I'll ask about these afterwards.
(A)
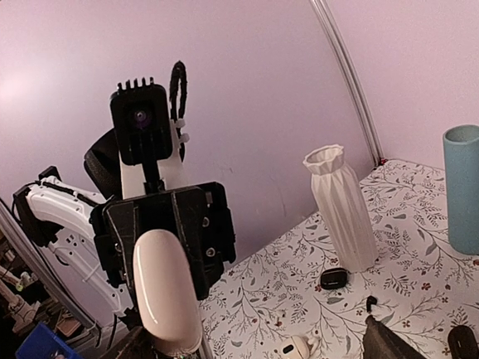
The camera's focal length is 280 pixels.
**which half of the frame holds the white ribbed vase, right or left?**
right

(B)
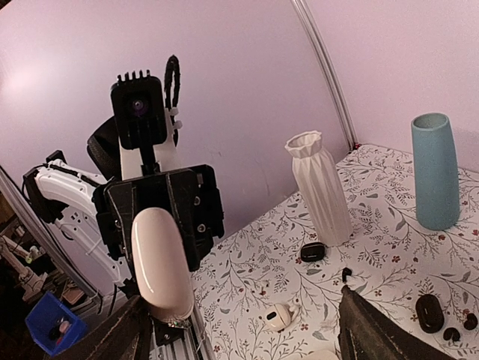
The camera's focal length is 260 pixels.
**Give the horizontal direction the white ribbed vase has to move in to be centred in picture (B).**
left

